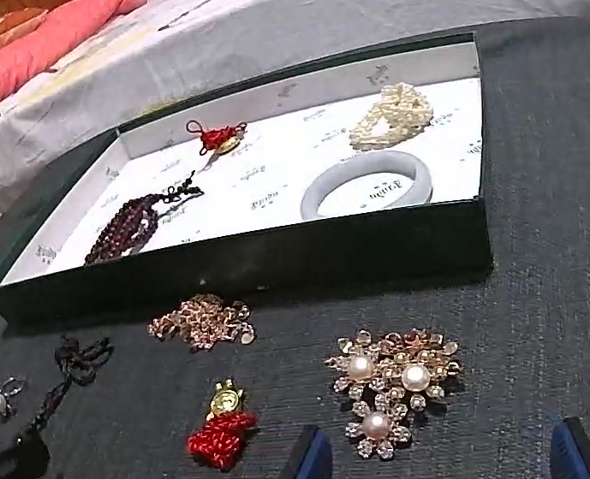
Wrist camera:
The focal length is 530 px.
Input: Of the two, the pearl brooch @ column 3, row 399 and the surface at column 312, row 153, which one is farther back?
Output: surface at column 312, row 153
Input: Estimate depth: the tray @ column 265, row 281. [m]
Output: 0.239
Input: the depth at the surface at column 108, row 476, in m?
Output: 0.198
